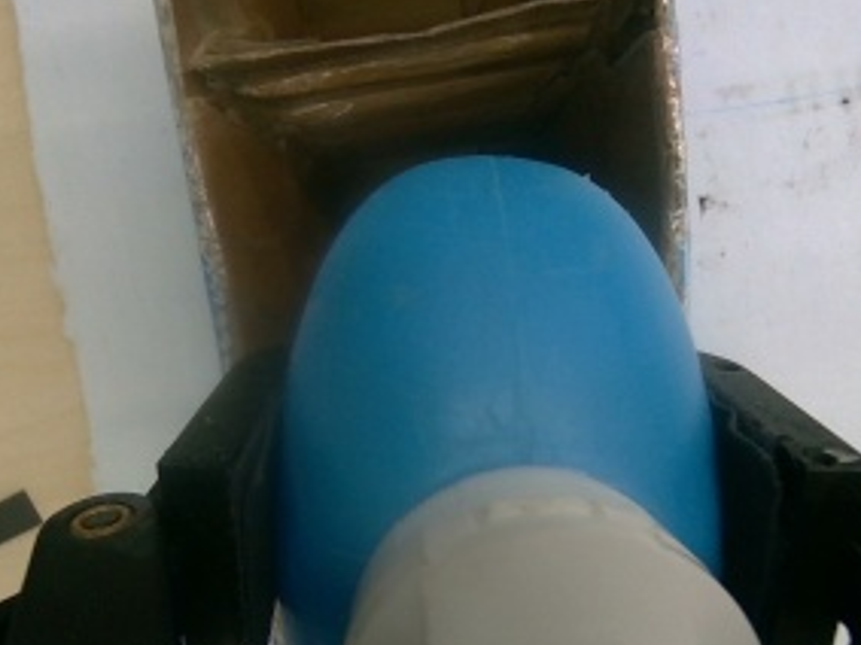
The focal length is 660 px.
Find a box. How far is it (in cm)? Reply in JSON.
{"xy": [348, 80], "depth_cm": 17.1}
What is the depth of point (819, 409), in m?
0.31
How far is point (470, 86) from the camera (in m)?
0.19
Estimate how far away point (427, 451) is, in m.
0.07
